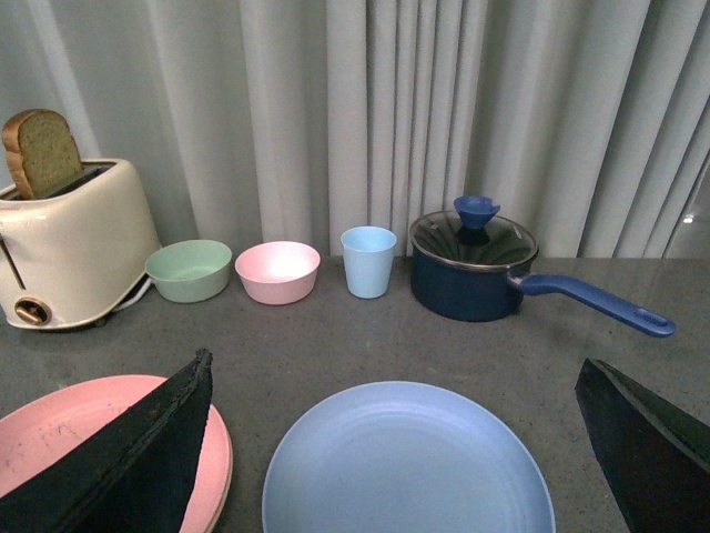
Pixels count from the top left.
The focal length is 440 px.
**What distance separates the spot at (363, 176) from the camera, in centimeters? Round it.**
About 65 cm

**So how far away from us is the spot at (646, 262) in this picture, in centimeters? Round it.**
About 72 cm

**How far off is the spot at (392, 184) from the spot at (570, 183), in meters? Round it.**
About 0.27 m

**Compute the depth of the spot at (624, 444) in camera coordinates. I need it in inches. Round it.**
About 3 in

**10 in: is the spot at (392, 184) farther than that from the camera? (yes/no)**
Yes

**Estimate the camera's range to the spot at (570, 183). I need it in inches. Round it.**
About 26 in

